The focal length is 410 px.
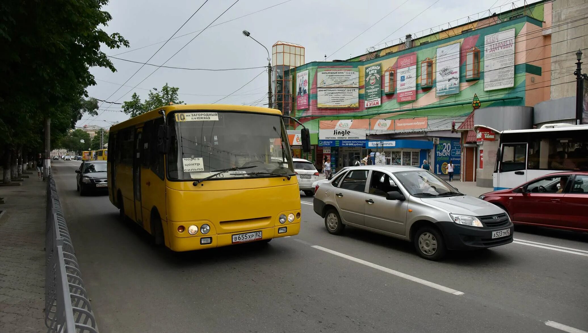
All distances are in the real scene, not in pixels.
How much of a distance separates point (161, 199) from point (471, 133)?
27524 mm

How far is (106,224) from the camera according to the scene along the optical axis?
35.9 ft

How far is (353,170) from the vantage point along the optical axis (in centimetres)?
902

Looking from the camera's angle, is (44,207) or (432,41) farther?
(432,41)

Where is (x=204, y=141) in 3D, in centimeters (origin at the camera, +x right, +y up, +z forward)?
(-143, 40, 650)

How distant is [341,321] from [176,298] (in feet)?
7.01

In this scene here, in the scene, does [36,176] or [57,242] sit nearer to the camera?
[57,242]

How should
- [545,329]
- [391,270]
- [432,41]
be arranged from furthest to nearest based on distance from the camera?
[432,41]
[391,270]
[545,329]

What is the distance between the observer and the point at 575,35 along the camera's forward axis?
98.6ft

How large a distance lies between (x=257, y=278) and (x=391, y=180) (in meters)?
3.39

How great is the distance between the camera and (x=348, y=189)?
29.2 feet

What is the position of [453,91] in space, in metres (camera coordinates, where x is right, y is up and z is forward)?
(14.32, 6.77, 36.75)

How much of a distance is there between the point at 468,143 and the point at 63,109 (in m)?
26.5

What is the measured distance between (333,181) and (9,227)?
8.07m

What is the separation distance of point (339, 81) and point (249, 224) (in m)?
43.5

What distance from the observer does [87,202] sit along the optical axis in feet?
52.6

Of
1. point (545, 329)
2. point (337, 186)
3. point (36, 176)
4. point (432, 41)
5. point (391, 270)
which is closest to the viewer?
point (545, 329)

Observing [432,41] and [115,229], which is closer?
[115,229]

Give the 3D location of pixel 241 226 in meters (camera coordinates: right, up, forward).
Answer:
(-0.84, -0.95, 6.51)

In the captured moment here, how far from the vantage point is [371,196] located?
820 centimetres

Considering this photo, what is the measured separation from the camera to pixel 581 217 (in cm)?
866

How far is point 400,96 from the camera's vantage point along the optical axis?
42156mm

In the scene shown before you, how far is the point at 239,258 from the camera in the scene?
23.1 feet
